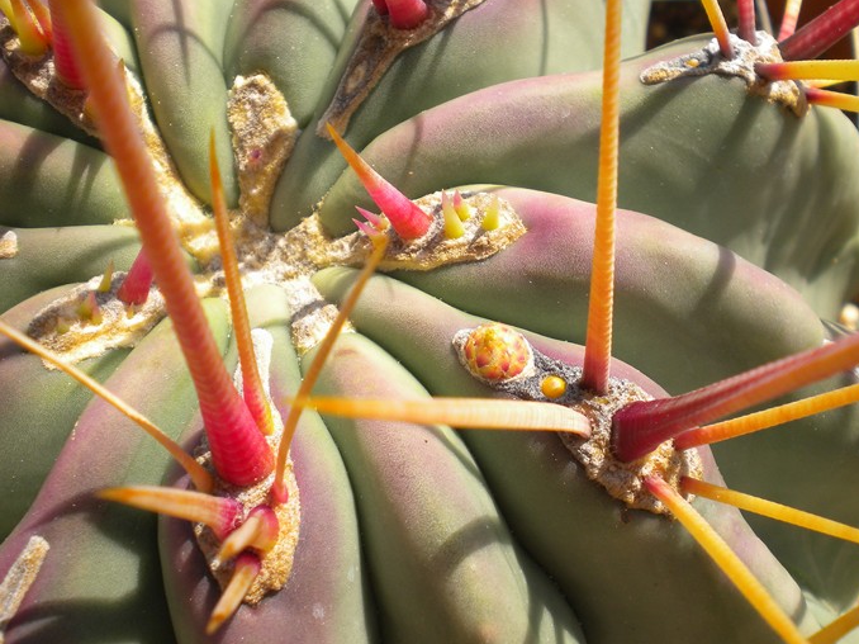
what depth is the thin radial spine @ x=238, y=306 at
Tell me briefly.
In this image, the depth of the thin radial spine @ x=238, y=306 is roughly 12.0 cm.
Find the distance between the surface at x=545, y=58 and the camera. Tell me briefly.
Relative to the camera, the surface at x=545, y=58 sits at a depth of 16.4 cm.
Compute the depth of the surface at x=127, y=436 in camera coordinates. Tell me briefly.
From where the picture was taken, the surface at x=127, y=436 is about 13.9 cm away.
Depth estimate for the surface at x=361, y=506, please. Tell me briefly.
The range from the camera to the surface at x=361, y=506 is 13.9 cm.
